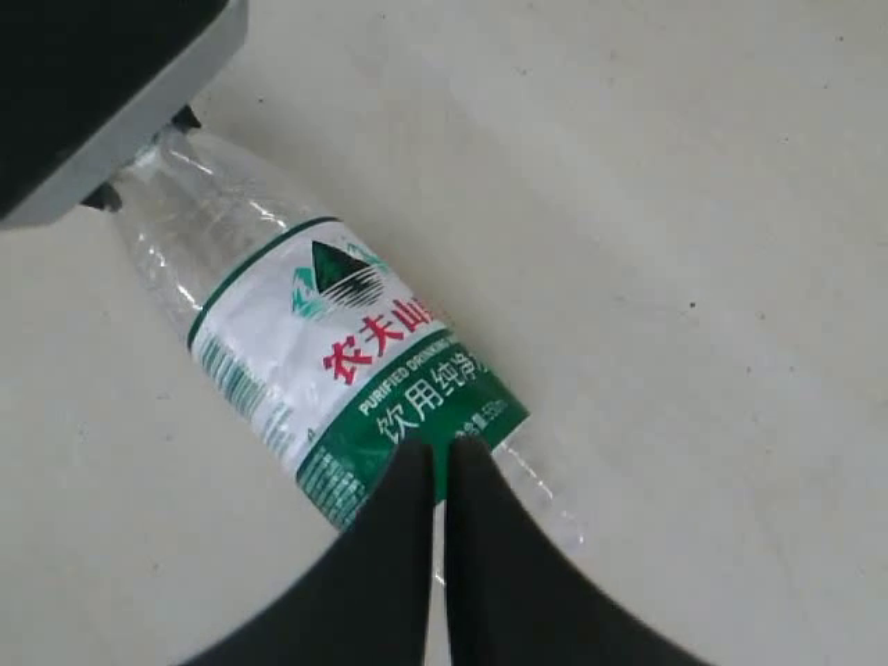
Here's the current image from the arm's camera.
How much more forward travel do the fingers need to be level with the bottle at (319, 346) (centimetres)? 8.6 cm
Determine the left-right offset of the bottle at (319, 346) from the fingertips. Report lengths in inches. left: 1.4 in
